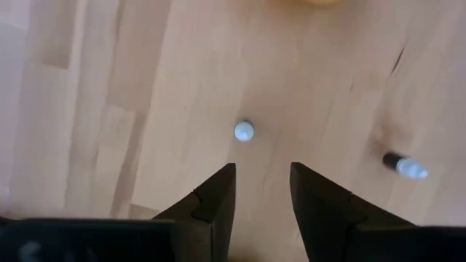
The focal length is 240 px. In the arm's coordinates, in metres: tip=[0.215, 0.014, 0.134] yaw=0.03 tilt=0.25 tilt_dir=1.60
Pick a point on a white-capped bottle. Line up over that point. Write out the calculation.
White-capped bottle: at (244, 131)
Where the gripper would land: (245, 139)
Offset right in the image ≈ -0.002 m
Offset up in the image ≈ 0.009 m
Image right, in the arm's axes = (cos(yaw), sin(yaw)) = (cos(0.03), sin(0.03)) = (1.000, 0.030)
Image up, in the arm's axes = (-sin(yaw), cos(yaw)) = (-0.030, 1.000)
Move = offset right × image right + offset up × image up = -0.002 × (1.000, 0.030) + 0.009 × (-0.030, 1.000) = (-0.002, 0.009) m
Target = tip + move = (0.215, 0.014) + (-0.002, 0.009) = (0.213, 0.023) m
Length of the move = √((-0.002)² + 0.009²) = 0.009 m
Already lined up (within 0.02 m)? 0.009 < 0.02, so yes
